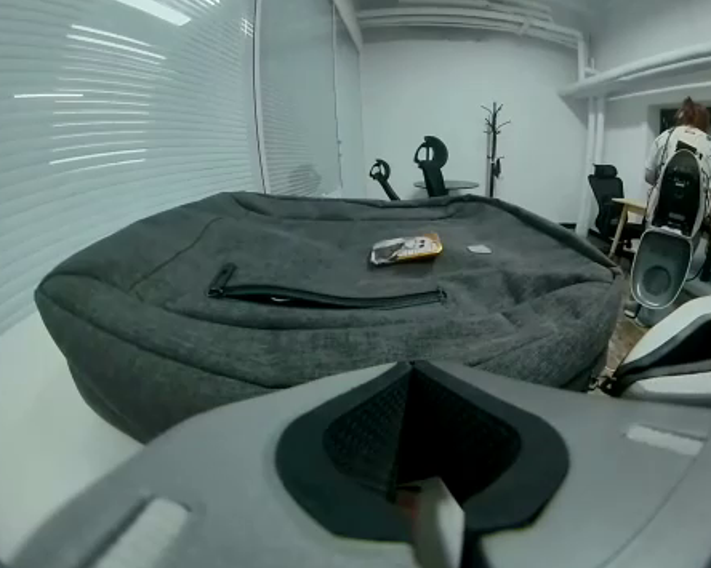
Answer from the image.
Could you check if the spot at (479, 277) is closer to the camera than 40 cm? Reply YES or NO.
YES
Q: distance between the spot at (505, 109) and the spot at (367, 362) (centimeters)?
Roughly 350.1 cm.
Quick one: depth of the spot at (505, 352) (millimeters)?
101 mm from the camera.
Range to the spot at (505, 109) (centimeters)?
214.3 cm from the camera.
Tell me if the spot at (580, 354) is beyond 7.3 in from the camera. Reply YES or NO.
NO
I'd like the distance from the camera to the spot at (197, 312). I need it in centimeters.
Approximately 13.8 cm.
